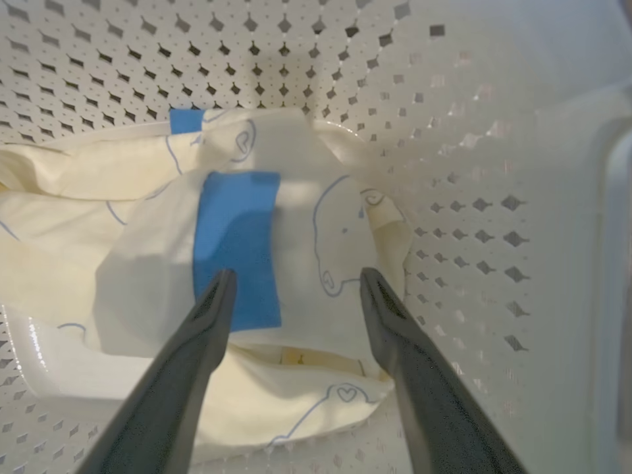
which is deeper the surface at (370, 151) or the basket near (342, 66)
surface at (370, 151)
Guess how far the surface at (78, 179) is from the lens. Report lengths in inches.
6.8
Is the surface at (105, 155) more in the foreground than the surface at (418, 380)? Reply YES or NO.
NO.
